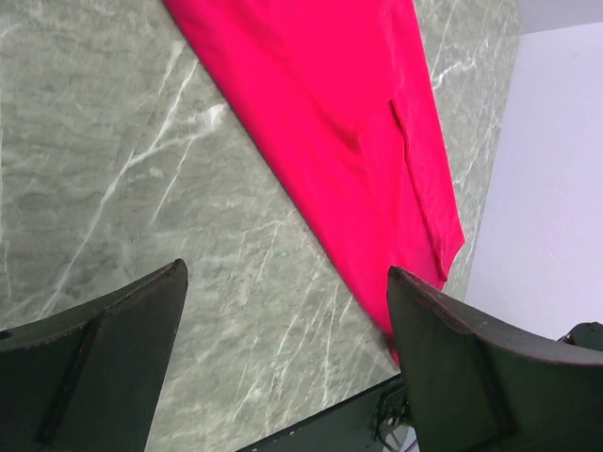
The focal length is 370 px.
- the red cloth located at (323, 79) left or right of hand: right
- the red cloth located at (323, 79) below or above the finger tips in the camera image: above
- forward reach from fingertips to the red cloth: 208 mm
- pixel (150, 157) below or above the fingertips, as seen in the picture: above
